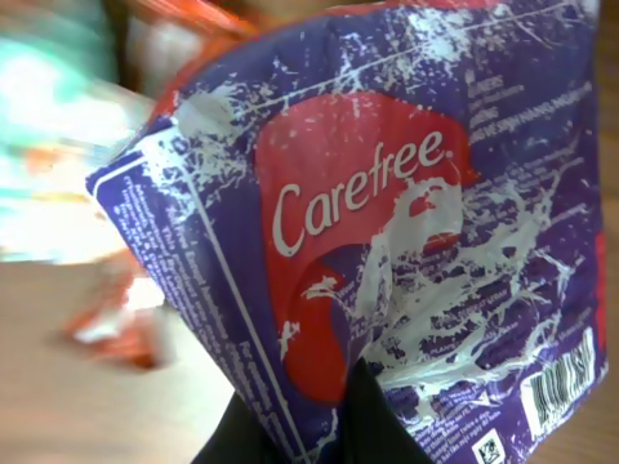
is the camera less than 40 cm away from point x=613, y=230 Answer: Yes.
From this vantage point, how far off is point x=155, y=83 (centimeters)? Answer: Roughly 20.0 cm.
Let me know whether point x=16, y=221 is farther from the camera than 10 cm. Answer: Yes.
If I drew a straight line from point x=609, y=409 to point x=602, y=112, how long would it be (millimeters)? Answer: Roughly 137 mm.
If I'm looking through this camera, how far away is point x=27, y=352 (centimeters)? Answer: Roughly 24.9 cm.
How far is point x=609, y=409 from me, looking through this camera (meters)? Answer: Roughly 0.200 m.
